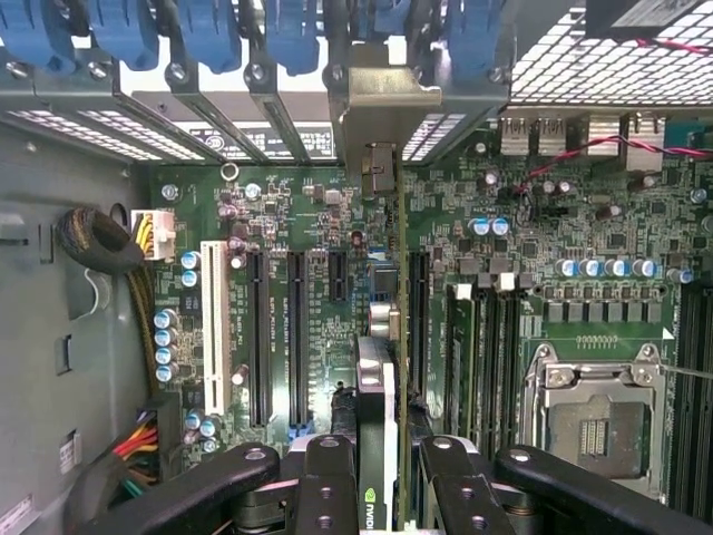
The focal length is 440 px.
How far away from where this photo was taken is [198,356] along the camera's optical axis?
0.739 ft

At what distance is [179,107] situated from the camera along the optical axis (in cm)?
12.9

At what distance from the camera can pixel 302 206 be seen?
0.222 meters

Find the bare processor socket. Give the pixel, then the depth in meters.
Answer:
(596,418), 0.230 meters

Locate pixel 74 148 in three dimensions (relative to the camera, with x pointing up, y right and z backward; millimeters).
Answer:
(48, -109, -168)

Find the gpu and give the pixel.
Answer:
[379,369]

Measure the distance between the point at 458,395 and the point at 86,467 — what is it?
0.566ft

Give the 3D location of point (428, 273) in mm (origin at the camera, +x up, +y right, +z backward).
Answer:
(0, 36, -217)

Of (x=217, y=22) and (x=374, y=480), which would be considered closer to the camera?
(x=217, y=22)

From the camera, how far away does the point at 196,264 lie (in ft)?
0.712

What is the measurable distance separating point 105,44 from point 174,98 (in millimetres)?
24

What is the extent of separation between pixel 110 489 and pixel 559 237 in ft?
0.766

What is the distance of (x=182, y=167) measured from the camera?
0.219 meters

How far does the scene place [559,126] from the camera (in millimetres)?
203

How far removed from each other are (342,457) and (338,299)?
0.406ft

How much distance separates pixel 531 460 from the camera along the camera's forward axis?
0.096 m

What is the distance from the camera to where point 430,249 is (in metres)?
0.225

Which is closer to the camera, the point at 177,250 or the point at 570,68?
the point at 570,68

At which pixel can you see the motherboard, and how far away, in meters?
(302, 223), 0.222 meters

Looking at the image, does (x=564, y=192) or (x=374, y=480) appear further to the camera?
(x=564, y=192)
